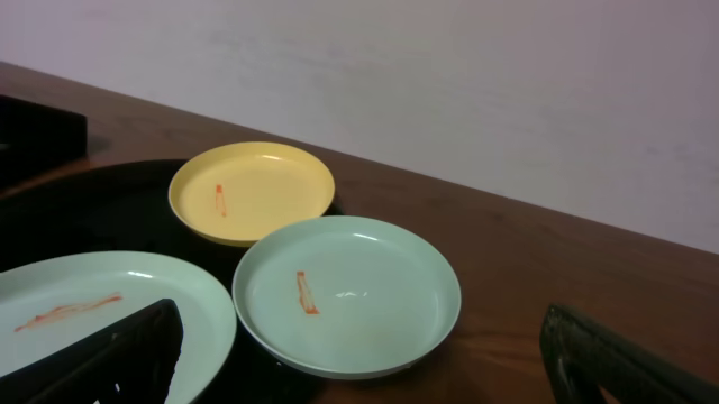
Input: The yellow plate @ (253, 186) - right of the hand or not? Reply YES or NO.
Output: NO
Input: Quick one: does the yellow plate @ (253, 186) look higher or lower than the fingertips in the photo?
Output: higher
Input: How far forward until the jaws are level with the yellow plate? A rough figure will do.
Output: 0.33 m
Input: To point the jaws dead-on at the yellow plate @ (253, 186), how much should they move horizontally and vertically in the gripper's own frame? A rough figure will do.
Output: 0.13 m left, 0.10 m down
